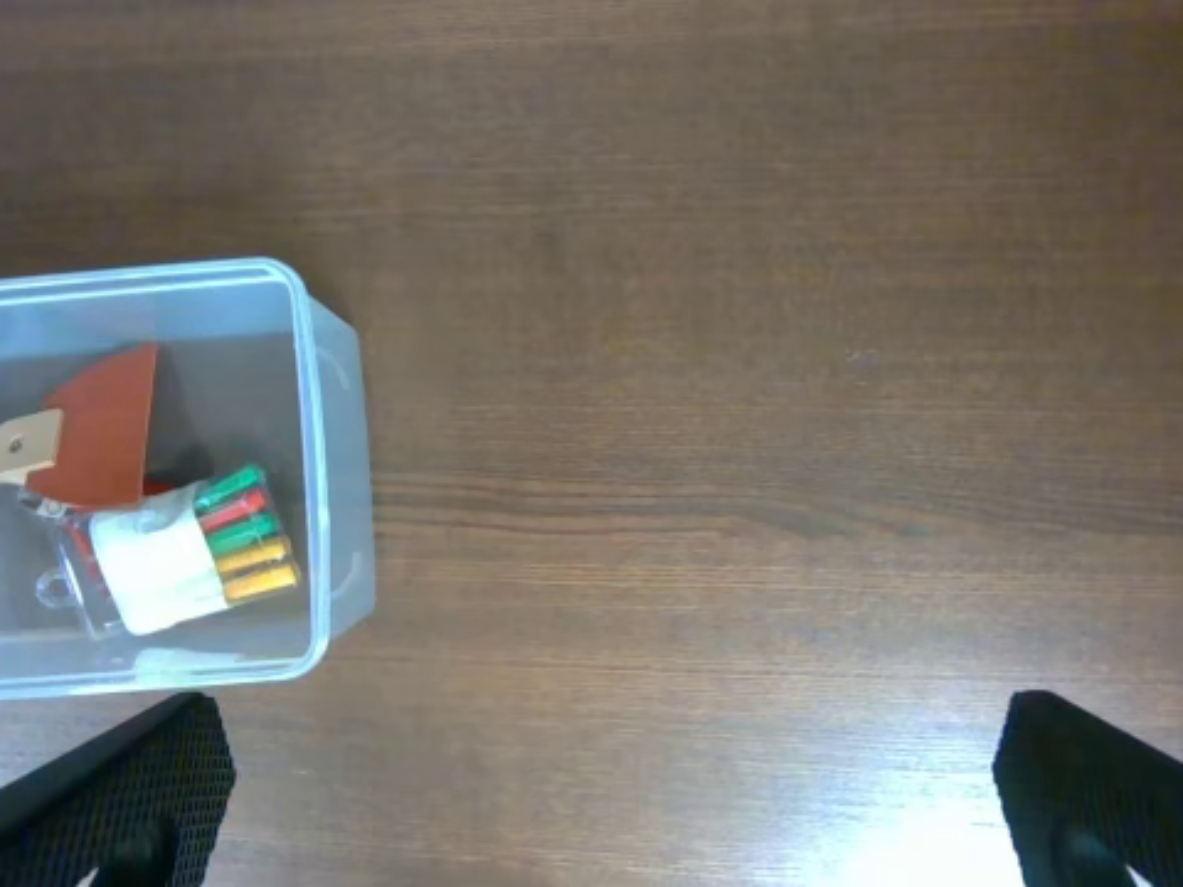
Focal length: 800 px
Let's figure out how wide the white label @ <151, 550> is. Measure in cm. 5.2 cm
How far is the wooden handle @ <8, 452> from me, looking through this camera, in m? 0.430 m
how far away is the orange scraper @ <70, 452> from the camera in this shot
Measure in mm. 426 mm
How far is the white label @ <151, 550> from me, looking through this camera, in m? 0.401 m
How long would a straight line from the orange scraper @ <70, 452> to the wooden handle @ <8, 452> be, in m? 0.036 m
